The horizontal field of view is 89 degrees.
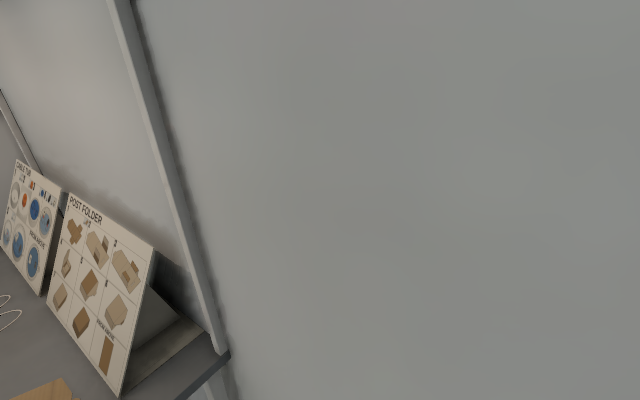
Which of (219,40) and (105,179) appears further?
(105,179)

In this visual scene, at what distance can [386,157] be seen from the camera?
0.278 meters

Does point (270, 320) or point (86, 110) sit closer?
point (270, 320)

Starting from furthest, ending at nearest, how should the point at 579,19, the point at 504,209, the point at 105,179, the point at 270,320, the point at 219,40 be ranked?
the point at 105,179
the point at 270,320
the point at 219,40
the point at 504,209
the point at 579,19

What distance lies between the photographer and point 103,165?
2.440ft

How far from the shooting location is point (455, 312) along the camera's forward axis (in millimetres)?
300

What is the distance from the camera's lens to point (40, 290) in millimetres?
883

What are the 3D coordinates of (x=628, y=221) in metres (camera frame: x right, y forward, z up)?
(0.182, 0.194, -0.013)

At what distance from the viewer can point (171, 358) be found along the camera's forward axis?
701 mm

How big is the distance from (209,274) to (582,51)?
608 millimetres

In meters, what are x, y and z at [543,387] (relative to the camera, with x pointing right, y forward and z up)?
(0.187, 0.275, -0.157)

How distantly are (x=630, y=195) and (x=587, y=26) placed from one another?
97 mm

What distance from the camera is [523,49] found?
0.191 m

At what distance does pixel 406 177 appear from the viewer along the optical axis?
0.274 metres

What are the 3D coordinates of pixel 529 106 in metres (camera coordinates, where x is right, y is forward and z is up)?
(0.128, 0.201, 0.057)

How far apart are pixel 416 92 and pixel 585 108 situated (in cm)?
10.0

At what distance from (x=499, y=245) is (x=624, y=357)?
0.107m

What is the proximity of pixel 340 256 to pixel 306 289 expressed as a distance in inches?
3.88

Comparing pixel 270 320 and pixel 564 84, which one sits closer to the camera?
pixel 564 84

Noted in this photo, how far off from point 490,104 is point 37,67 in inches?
37.54

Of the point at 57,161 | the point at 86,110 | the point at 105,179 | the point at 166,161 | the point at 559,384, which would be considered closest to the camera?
the point at 559,384

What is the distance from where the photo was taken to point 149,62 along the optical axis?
44.7 cm

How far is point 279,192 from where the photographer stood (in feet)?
1.272
